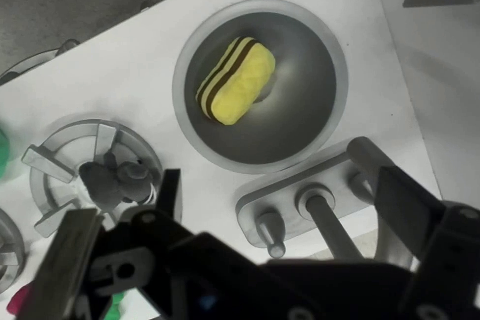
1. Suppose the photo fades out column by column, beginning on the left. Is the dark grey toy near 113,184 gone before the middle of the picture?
yes
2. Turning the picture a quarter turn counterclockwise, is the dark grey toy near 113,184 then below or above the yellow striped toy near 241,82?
below
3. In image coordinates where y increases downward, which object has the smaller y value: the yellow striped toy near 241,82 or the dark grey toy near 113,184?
the yellow striped toy
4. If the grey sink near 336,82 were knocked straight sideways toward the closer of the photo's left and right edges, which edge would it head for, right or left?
right
